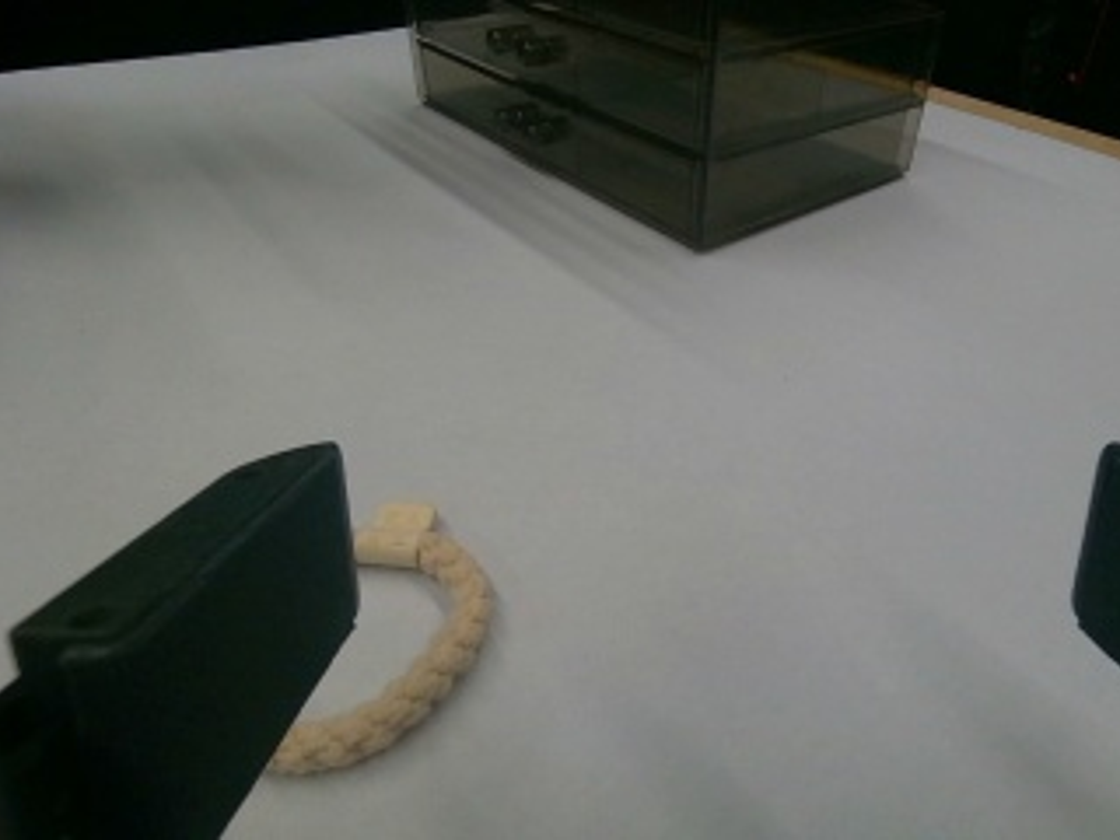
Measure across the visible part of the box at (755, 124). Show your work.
Real size ≈ 22.2 cm
Edges: (463, 124), (918, 124)
Size in pixels = 918 - 463 = 455 px
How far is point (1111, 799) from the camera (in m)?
0.130
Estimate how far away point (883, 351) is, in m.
0.241
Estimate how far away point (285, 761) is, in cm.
13.0
